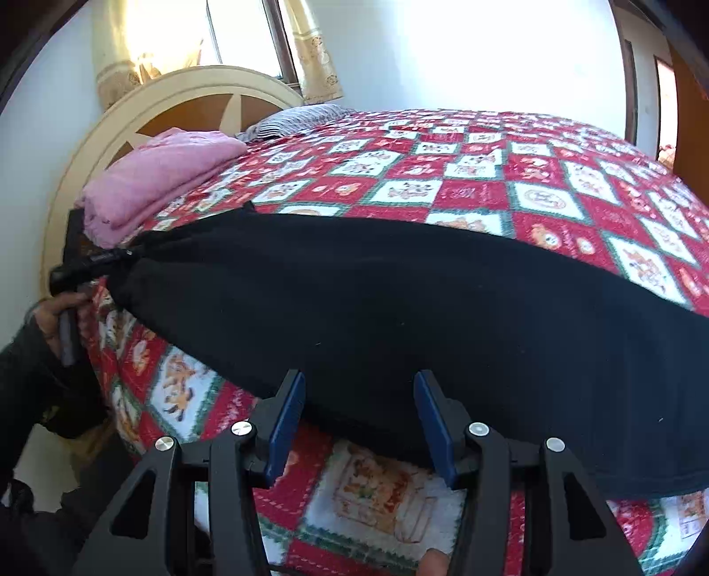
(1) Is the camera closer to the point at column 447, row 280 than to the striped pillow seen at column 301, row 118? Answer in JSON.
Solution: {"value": true}
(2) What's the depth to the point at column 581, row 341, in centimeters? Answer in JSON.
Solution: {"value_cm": 11.1}
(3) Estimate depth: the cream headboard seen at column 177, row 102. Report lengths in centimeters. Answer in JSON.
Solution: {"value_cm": 77.2}
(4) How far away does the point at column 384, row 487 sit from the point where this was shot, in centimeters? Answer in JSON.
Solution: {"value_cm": 10.6}
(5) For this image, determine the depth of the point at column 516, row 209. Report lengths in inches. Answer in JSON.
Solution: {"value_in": 9.1}
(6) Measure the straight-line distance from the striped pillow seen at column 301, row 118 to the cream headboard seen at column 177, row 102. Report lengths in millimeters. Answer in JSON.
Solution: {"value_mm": 621}
